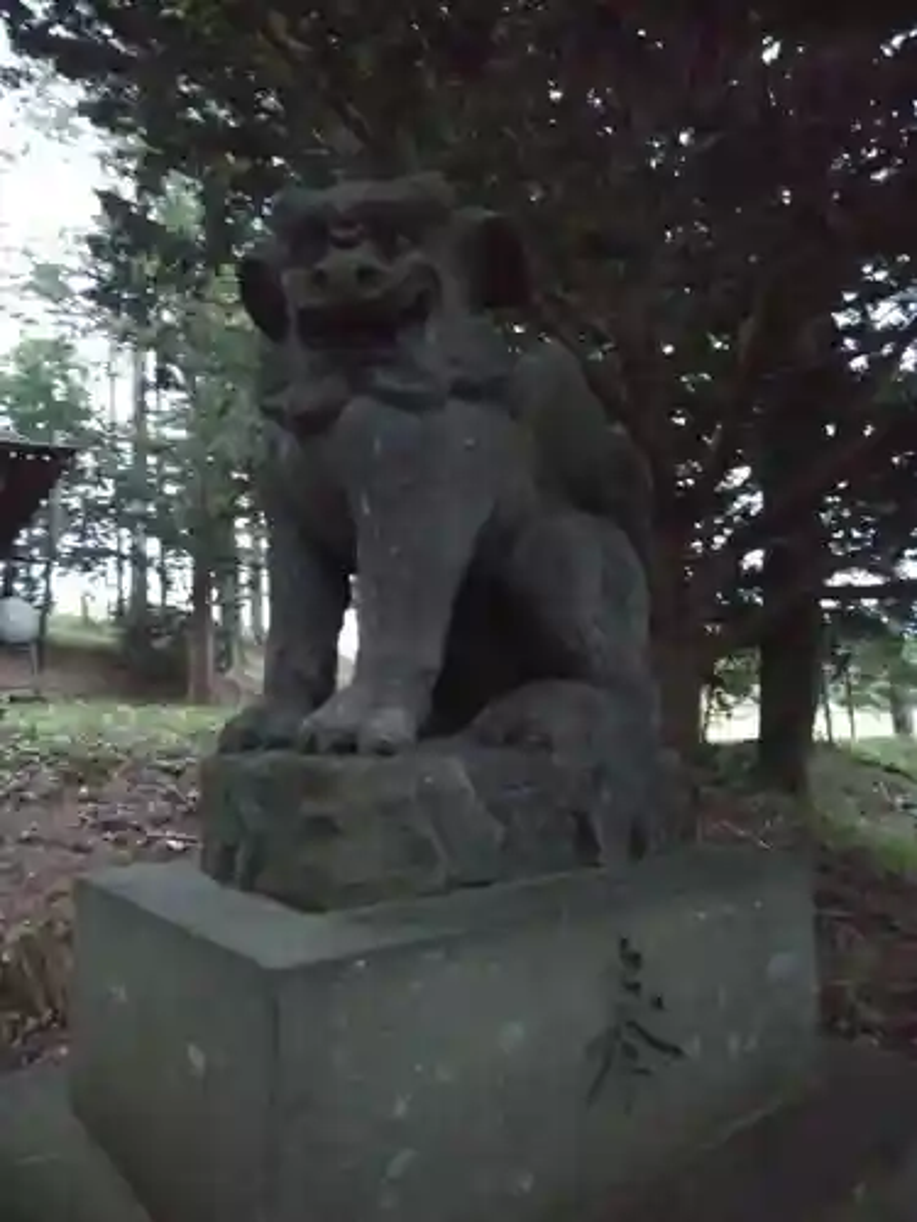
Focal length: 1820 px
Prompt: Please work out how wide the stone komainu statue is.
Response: 47 cm

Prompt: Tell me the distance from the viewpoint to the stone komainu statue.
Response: 222 cm

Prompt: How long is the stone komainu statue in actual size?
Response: 88 cm

